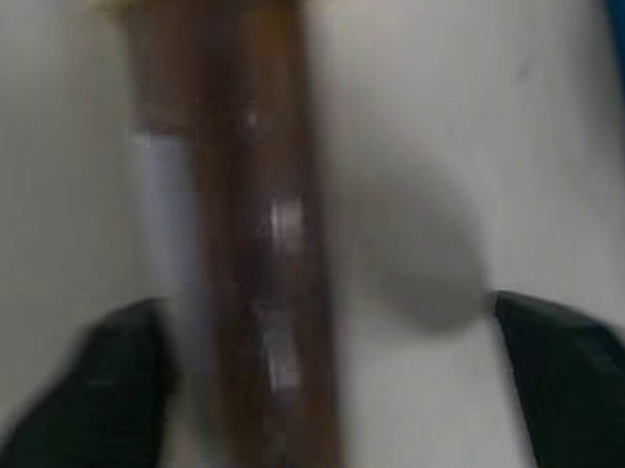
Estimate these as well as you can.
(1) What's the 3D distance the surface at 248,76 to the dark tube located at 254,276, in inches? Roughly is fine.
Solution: 1 in or so.
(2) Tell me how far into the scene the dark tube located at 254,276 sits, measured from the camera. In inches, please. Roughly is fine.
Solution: The dark tube located at 254,276 sits about 3 in away.
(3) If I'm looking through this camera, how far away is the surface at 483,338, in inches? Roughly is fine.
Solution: It's 4 in away.
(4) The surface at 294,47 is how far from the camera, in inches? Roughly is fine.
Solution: Roughly 3 in from the viewpoint.
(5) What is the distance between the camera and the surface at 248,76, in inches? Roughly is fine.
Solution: It's 3 in away.
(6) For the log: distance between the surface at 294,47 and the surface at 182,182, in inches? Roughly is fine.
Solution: Best guess: 1 in.
